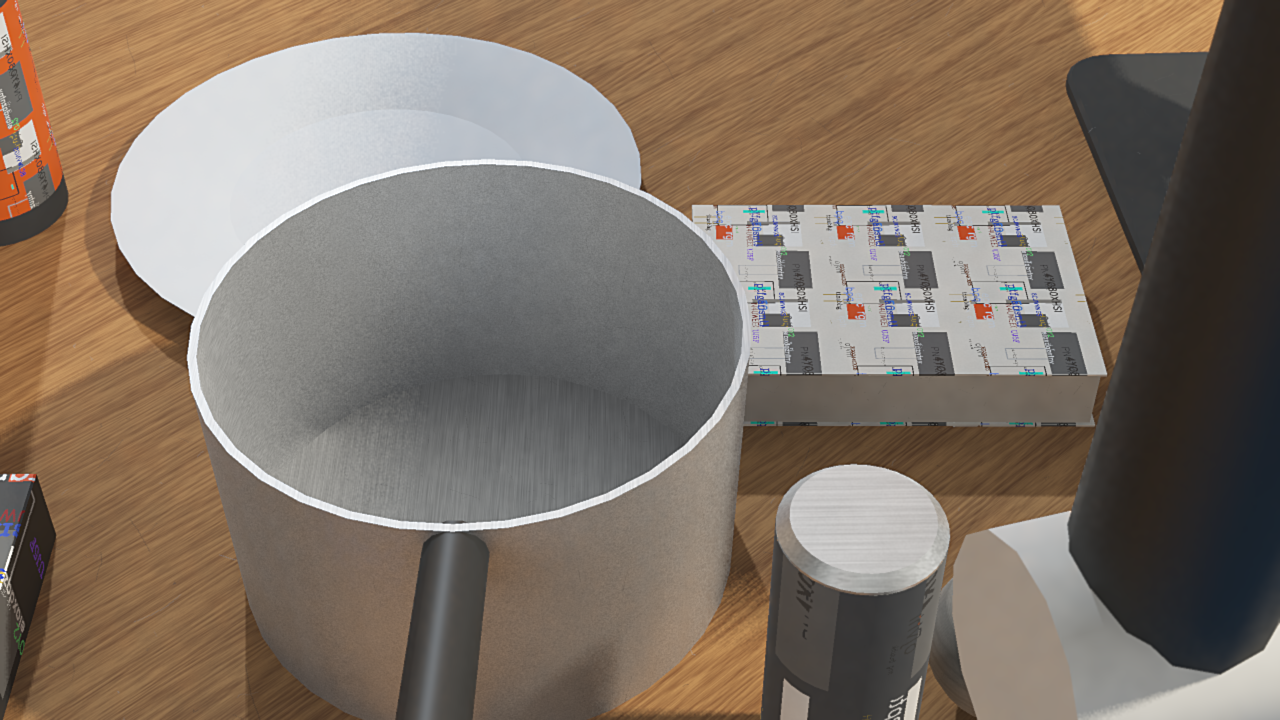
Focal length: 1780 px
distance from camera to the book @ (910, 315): 0.770 m.
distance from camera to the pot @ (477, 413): 0.762 m.
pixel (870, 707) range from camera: 0.562 m.
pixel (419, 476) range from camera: 0.734 m.
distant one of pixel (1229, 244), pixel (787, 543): Pixel (787, 543).
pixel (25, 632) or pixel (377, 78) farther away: Pixel (377, 78).
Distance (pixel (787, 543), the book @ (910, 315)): 0.255 m.
